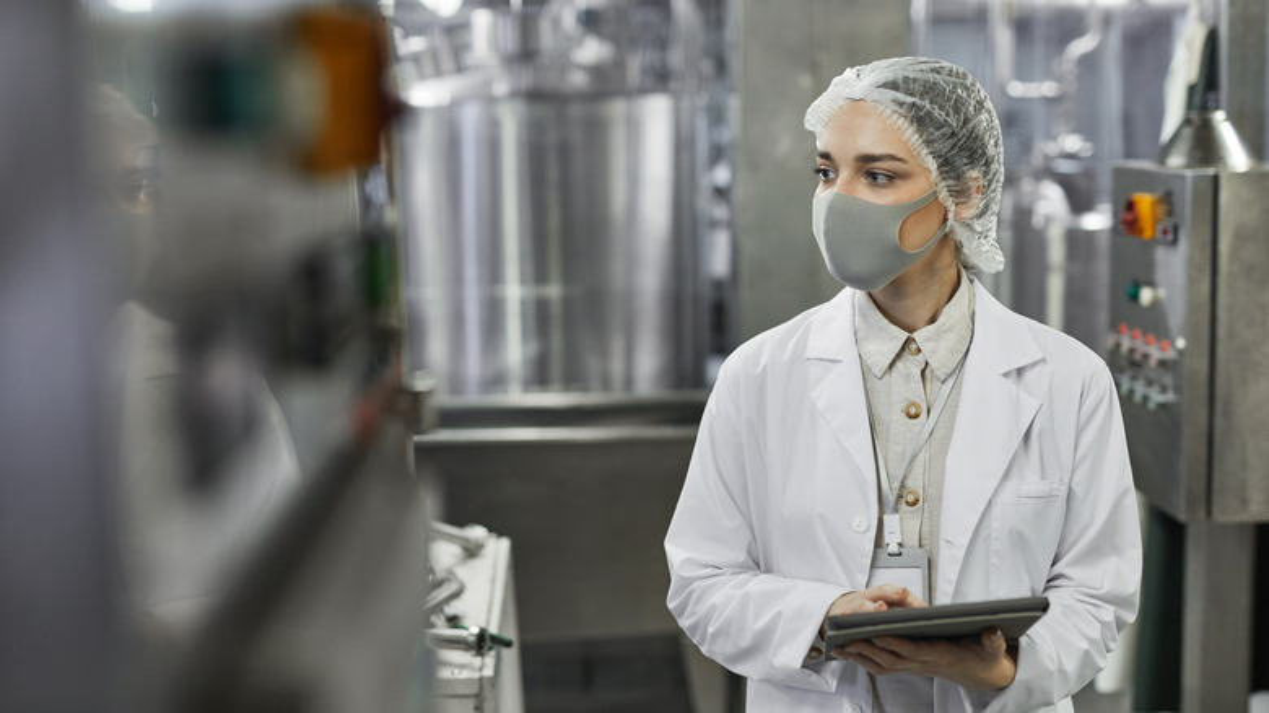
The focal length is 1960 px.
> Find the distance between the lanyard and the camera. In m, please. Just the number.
2.15
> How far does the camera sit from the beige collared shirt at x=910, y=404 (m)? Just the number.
2.18
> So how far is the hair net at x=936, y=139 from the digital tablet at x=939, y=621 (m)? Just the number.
0.54
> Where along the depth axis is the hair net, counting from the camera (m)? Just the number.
2.15
